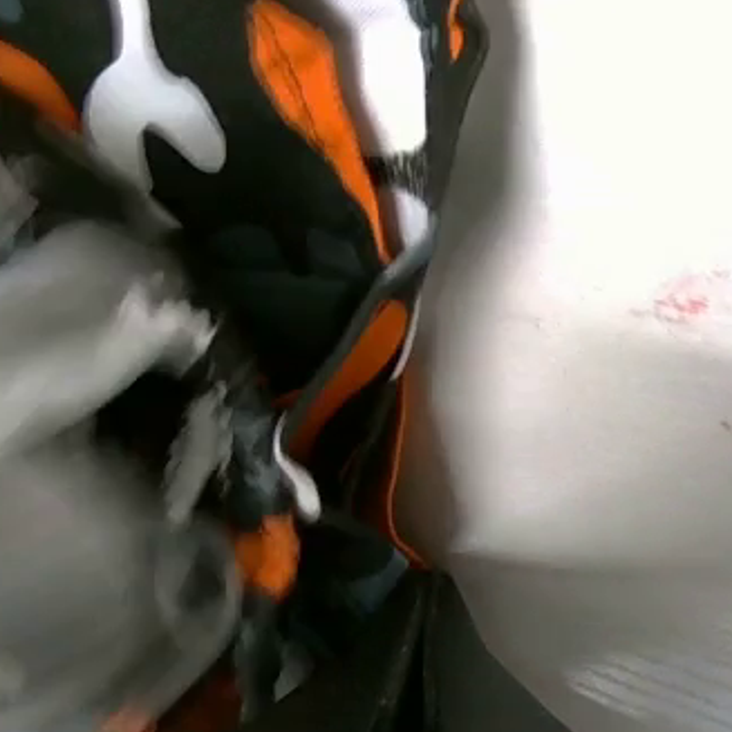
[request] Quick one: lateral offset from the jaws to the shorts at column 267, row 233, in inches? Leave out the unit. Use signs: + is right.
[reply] -0.7
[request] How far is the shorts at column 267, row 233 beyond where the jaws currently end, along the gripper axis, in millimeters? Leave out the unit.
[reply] 7
